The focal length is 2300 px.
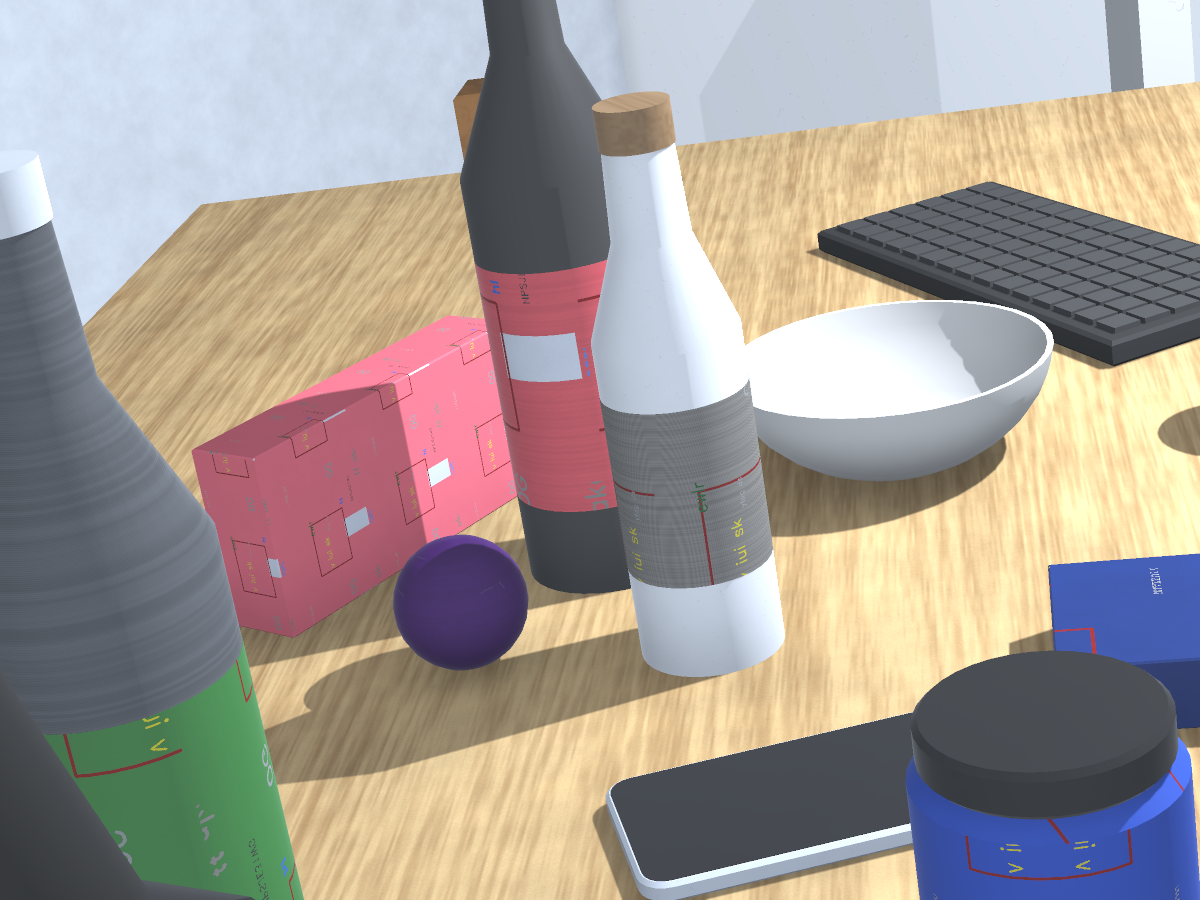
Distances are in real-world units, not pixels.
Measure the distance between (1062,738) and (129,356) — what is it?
0.93 metres

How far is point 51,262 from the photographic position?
0.61 m

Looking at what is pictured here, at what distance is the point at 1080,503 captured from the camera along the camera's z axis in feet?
3.38

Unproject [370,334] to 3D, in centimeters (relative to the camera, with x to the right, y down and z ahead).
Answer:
(-14.2, -7.1, 142.3)

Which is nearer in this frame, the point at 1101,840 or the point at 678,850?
the point at 1101,840

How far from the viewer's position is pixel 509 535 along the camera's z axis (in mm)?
1096

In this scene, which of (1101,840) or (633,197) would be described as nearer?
(1101,840)

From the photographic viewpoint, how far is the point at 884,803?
803 mm

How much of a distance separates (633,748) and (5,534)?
1.078 ft

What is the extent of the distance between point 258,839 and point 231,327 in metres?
0.85

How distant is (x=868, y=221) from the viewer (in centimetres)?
142.7

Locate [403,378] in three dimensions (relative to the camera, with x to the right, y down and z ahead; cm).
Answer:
(-9.1, -3.3, 106.4)

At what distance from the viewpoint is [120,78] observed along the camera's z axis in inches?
133.21

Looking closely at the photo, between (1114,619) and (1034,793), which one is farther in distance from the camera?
(1114,619)

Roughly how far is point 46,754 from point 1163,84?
6.005ft

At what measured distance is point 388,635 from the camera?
1.01 m

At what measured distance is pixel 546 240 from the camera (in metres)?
0.96
